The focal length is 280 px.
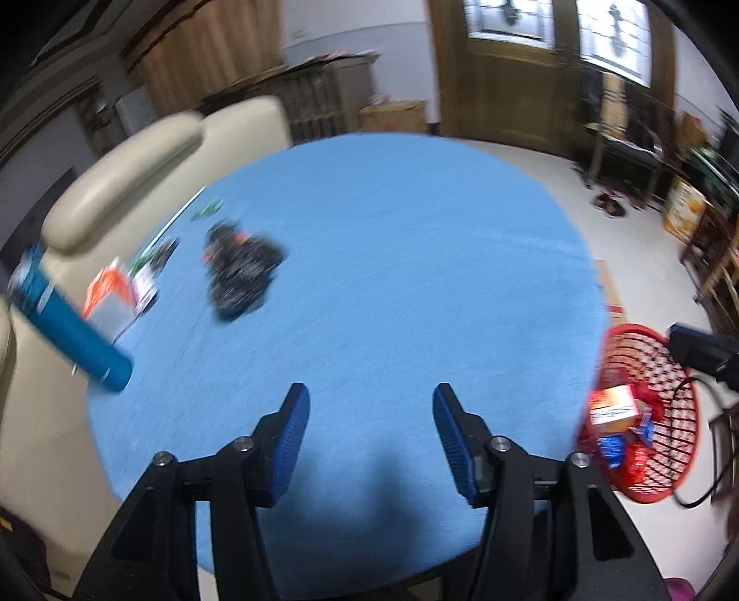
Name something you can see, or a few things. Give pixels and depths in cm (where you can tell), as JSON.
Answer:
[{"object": "thin straw", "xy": [181, 211], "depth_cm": 56.5}, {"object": "crumpled black wrapper", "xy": [243, 273], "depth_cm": 28.7}, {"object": "blue bottle", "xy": [69, 319]}, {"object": "small white packet", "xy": [146, 282], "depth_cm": 37.4}]

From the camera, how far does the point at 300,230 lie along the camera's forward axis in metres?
0.397

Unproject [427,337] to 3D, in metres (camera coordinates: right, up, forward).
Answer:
(0.054, -0.018, 0.258)

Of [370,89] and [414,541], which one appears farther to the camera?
[370,89]

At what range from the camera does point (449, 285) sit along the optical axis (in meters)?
0.292

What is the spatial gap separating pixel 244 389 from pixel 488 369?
8.95 inches

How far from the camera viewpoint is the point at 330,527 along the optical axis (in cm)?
16.9

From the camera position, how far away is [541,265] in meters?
0.291

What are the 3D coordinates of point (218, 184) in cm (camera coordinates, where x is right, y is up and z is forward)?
(-39.9, 35.3, 61.8)

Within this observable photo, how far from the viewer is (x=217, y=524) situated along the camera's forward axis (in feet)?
0.147

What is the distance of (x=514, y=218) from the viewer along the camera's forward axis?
34.9 cm

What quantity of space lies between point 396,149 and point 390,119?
67.10 inches

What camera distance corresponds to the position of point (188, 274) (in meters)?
0.387

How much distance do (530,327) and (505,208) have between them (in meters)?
0.215

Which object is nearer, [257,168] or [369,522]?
[369,522]

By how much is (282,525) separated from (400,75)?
2.781 meters

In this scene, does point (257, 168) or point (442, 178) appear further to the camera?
point (257, 168)

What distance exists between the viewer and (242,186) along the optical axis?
0.564m
